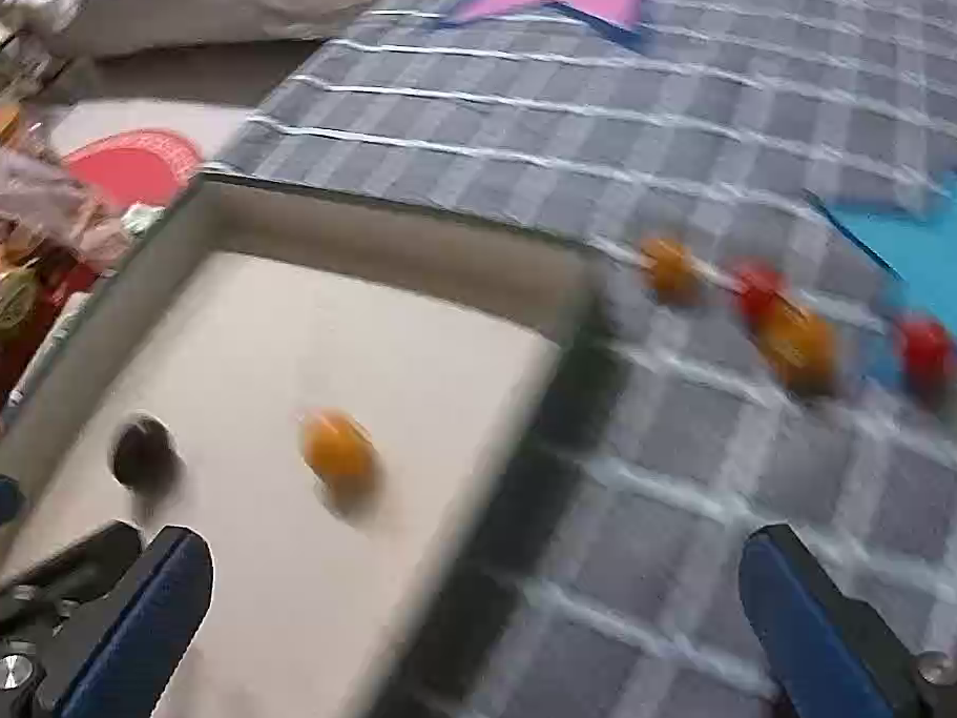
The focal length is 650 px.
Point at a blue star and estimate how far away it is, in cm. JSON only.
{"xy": [953, 262], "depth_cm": 19.8}
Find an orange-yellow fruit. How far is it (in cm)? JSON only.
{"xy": [340, 456], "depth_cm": 19.8}
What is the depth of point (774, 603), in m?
0.094
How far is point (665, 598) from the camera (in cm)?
16.7
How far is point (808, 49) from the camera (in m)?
0.288
